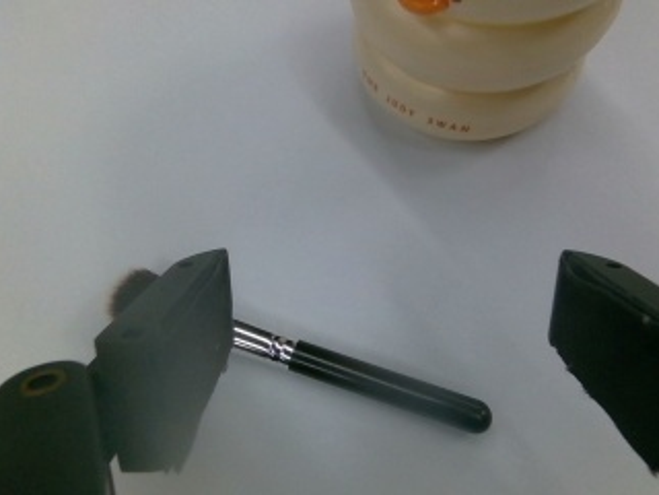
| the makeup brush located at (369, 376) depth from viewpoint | 16 cm. |
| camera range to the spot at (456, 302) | 18 cm. |
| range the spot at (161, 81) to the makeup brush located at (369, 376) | 18 cm. |
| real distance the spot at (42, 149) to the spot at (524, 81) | 22 cm. |
